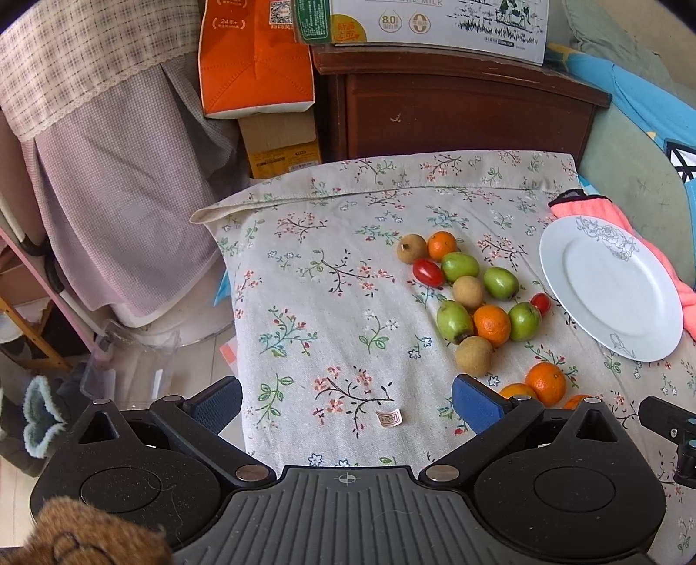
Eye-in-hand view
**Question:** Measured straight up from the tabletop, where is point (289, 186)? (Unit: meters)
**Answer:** about 0.017 meters

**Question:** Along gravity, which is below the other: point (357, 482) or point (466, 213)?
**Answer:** point (466, 213)

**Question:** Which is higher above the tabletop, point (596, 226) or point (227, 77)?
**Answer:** point (227, 77)

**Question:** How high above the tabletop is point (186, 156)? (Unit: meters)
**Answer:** about 0.054 meters

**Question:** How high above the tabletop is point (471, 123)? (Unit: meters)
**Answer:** about 0.070 meters

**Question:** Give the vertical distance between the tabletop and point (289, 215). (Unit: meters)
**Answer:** about 0.000 meters

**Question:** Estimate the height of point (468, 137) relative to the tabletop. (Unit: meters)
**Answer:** about 0.048 meters

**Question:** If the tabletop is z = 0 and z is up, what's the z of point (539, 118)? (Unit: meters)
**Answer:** about 0.091 meters

